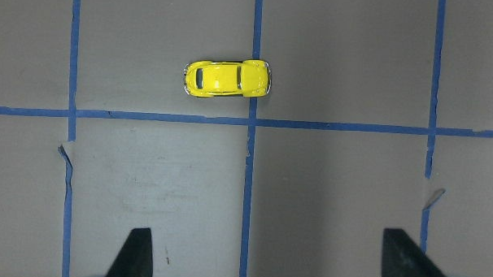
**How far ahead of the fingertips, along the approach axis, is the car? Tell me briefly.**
31.9 cm ahead.

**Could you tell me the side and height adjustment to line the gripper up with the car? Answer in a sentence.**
The move is 4.6 cm left and 5.4 cm up.

